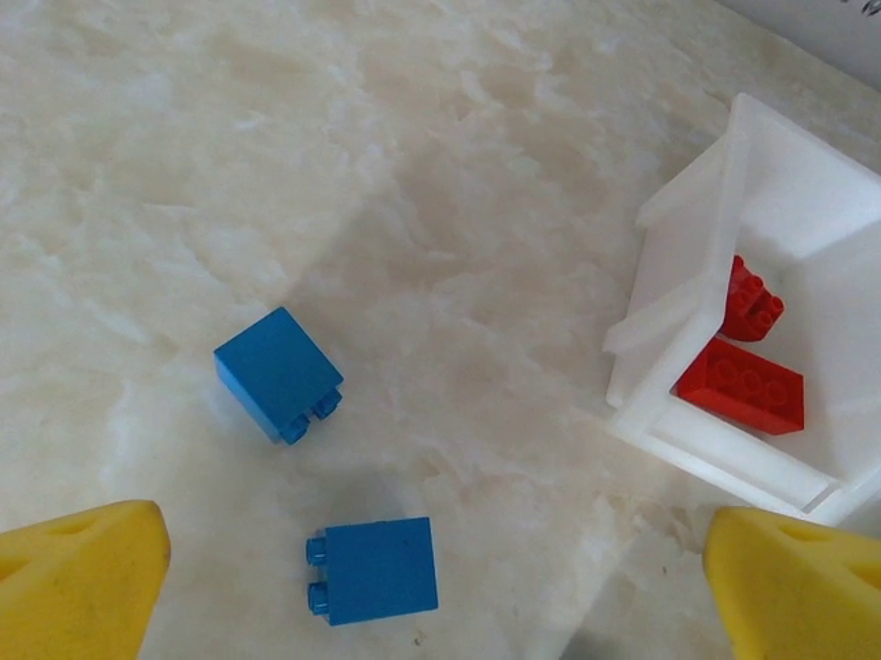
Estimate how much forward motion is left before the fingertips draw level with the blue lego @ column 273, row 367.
roughly 4.2 inches

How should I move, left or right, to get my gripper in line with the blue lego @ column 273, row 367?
left

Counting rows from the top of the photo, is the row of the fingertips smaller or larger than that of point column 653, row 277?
larger

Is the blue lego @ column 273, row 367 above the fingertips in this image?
yes

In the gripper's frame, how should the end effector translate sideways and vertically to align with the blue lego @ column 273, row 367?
left by 2.4 inches and down by 1.1 inches

